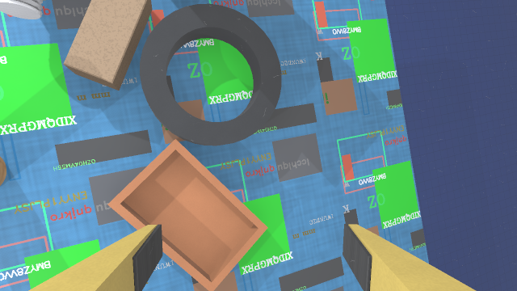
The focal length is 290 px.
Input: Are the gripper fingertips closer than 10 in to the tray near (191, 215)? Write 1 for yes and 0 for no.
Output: 1
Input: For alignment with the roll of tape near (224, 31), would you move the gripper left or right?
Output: left
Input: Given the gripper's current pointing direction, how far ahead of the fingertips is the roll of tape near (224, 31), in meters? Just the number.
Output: 0.129
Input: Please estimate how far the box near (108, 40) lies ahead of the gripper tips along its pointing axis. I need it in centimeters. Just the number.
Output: 9.6
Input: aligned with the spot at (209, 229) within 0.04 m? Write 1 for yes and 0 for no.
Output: 0
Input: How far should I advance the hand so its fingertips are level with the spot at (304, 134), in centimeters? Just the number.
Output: 15.7
